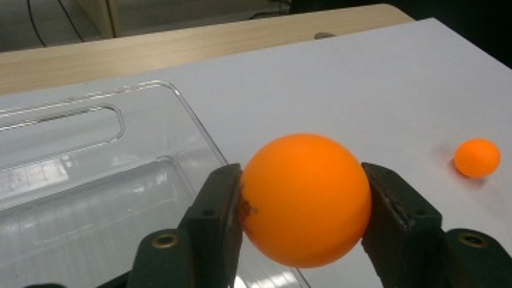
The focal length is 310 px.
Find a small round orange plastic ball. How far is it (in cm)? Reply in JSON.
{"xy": [477, 158], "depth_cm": 29.9}
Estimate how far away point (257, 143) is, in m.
0.294
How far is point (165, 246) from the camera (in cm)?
6.4
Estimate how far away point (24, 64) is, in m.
0.326
